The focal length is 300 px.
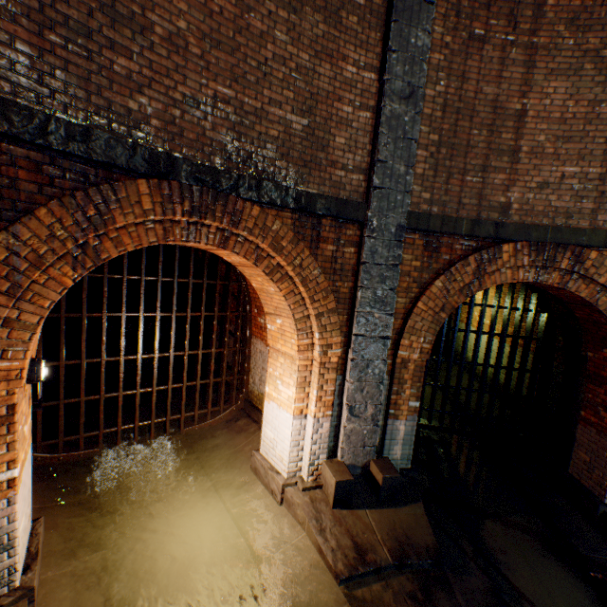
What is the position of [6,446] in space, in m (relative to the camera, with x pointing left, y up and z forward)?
(2.78, -1.33, 2.84)

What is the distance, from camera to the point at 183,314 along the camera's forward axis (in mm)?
6465

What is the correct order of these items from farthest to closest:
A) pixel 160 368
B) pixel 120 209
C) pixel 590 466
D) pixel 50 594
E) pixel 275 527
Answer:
pixel 160 368 → pixel 590 466 → pixel 275 527 → pixel 50 594 → pixel 120 209

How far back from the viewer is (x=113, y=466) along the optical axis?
5.74 metres

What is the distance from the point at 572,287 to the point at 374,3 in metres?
5.43

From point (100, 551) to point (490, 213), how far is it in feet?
24.9

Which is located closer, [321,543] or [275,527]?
[321,543]

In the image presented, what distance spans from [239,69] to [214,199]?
1652 millimetres

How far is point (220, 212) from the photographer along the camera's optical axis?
3742 millimetres

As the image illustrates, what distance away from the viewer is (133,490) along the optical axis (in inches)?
204

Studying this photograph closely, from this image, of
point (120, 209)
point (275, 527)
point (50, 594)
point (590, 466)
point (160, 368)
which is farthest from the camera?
point (160, 368)

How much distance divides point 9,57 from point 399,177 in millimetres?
4460

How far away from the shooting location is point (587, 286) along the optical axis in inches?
199

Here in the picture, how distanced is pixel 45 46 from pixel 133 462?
20.8ft

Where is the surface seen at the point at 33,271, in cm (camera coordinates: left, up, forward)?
(238, 28, 267)

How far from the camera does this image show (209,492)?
17.5 ft

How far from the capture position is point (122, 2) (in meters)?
2.95

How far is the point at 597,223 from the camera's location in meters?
4.93

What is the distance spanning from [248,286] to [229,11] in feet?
15.4

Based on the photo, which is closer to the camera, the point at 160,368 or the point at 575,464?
the point at 575,464

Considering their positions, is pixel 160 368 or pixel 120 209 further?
pixel 160 368

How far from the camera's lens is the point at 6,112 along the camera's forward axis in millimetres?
2420

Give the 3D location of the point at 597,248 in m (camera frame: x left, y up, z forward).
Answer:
(-4.80, 0.89, 4.96)
